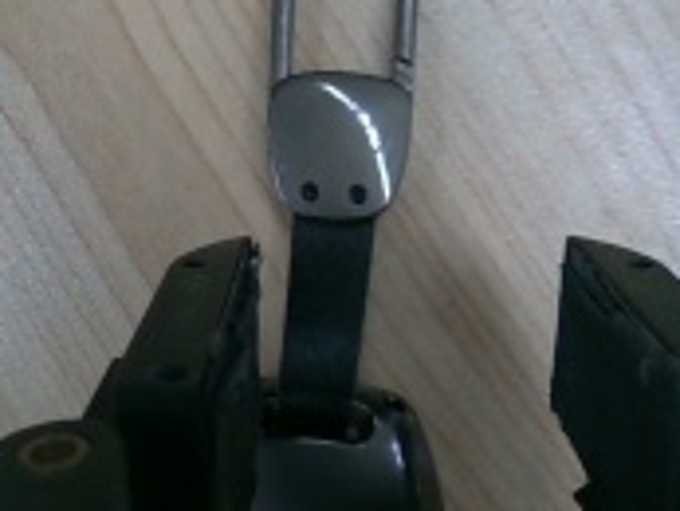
Query: From this vantage point, how far off is the grey metal clasp near (351, 45) in millimeters? Number only.
Result: 129
Query: From this vantage point, how far off is the spot at pixel (567, 45) in millimeters? Number only.
Result: 128
Query: From this vantage point, how far off is the spot at pixel (308, 284) in millimeters? Number only.
Result: 123
Query: From this vantage point, how far off is the spot at pixel (524, 324) in millimeters? Number only.
Result: 130
Query: From this vantage point, how far off is the spot at pixel (308, 379) in millimeters? Number only.
Result: 115
Query: From this vantage point, how far off is the spot at pixel (379, 489) in millimeters? Number only.
Result: 112
